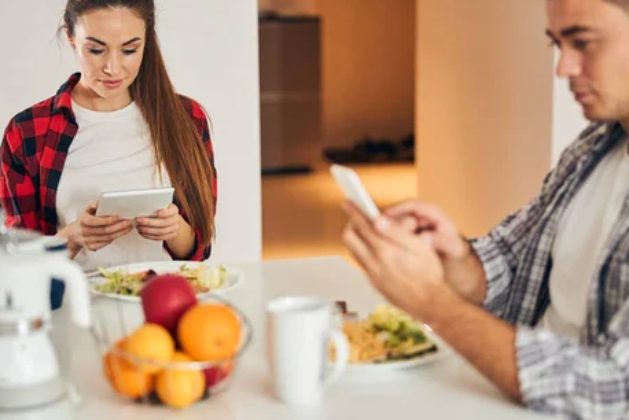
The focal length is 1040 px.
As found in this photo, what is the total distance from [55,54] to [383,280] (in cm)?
203

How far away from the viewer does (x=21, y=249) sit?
1.27m

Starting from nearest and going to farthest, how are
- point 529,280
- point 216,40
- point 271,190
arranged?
point 529,280, point 216,40, point 271,190

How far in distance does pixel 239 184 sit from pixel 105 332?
5.86 ft

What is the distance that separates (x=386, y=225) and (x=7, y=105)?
2.08 meters

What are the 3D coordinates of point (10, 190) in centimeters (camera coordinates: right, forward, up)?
(-78, 264, 5)

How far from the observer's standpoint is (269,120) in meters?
7.25

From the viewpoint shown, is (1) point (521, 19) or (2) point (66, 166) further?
(1) point (521, 19)

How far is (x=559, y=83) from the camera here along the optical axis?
3.93 m

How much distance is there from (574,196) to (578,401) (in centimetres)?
56

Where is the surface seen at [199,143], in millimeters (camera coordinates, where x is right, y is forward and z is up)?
(-322, 2911, 187)

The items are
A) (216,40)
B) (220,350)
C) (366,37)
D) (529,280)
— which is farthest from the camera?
(366,37)

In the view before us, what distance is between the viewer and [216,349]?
1307 millimetres

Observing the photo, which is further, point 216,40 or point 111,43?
point 216,40

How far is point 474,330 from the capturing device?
1.36m

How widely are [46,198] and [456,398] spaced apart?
1.55 meters

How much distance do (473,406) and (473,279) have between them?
0.48 metres

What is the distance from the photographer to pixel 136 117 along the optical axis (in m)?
2.71

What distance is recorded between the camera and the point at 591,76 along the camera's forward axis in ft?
5.05

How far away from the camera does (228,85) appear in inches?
130

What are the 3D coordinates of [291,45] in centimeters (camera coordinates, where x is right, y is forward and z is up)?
(-16, 724, 115)

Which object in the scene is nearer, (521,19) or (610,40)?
(610,40)

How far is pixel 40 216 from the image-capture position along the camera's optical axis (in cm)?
263
